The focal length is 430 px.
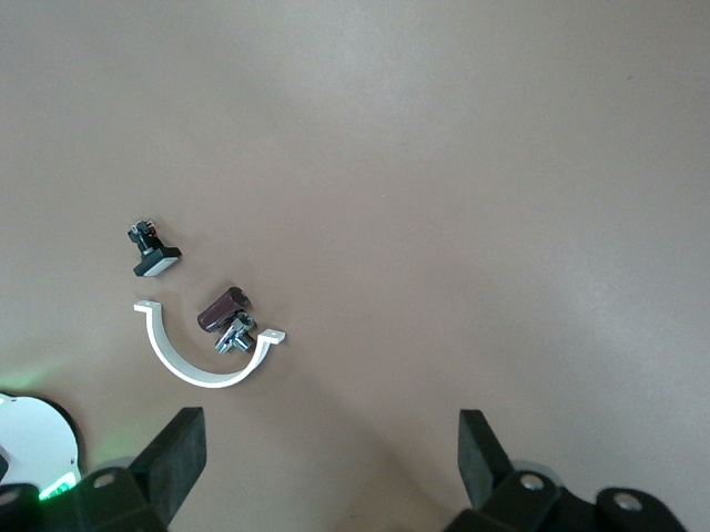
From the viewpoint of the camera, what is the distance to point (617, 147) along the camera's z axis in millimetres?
425

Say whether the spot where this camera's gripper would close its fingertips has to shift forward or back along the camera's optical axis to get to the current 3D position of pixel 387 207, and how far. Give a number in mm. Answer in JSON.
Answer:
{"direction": "forward", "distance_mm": 317}

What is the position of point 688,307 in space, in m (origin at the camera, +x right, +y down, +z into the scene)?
(0.343, 0.038, 0.443)

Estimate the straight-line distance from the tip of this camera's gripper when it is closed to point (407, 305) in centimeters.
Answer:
34.3

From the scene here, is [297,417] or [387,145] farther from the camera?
[297,417]

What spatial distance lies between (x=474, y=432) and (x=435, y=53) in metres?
0.414

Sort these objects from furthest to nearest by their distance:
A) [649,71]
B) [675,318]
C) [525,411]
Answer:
[525,411], [675,318], [649,71]

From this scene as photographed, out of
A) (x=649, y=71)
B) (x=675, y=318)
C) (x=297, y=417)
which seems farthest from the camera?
(x=297, y=417)

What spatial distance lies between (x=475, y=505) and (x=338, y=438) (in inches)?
17.45

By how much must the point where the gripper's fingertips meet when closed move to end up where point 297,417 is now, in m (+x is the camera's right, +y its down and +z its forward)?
(-0.069, 0.129, 0.395)

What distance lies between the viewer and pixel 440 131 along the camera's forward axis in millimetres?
454

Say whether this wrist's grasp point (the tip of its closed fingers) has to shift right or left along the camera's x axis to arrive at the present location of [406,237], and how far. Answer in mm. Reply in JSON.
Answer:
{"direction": "right", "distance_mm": 64}

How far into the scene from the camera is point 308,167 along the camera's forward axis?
48.8 centimetres

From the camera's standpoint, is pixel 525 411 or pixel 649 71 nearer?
pixel 649 71

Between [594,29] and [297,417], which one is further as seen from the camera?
[297,417]

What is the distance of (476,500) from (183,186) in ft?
1.622

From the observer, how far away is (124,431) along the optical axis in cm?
61.9

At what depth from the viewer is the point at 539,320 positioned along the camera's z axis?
0.476m

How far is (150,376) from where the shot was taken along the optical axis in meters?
0.590

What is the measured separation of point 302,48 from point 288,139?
0.317 ft

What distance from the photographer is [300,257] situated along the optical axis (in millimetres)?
513

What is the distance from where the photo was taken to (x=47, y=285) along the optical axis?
1.935ft

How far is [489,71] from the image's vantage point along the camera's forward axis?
1.420 feet

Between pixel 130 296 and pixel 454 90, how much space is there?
18.75 inches

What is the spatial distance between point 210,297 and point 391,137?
29.8 cm

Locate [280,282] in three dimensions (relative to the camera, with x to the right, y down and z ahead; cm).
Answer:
(-9.5, 1.4, 52.4)

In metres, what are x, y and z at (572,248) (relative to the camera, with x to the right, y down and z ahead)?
(0.227, -0.023, 0.453)
